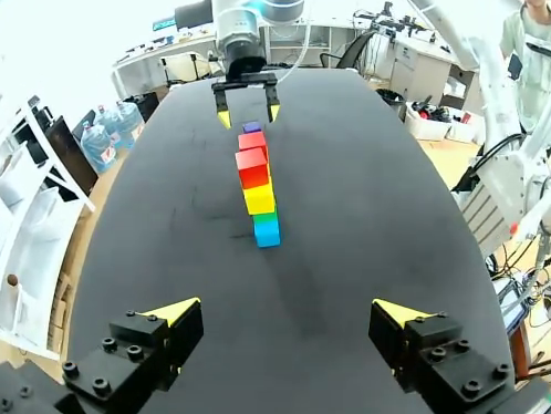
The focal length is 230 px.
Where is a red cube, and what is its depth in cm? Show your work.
Position in the image: (250, 162)
Endpoints: (238, 171), (267, 164)
Size in the image = √((267 - 238)² + (171 - 164)²) = 30 px
Actual size ≈ 3.0 cm
Depth = focal length · actual size / size in the image = 230 · 3.0 / 30 = 23.0 cm
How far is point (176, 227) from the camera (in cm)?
33.5
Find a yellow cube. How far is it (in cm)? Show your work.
Position in the image: (258, 196)
Endpoints: (246, 201), (273, 195)
Size in the image = √((273 - 246)² + (201 - 195)²) = 28 px
Actual size ≈ 3.0 cm
Depth = focal length · actual size / size in the image = 230 · 3.0 / 28 = 24.6 cm
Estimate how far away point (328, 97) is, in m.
0.568
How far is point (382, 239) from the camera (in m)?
0.312
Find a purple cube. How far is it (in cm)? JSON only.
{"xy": [253, 126], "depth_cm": 43.3}
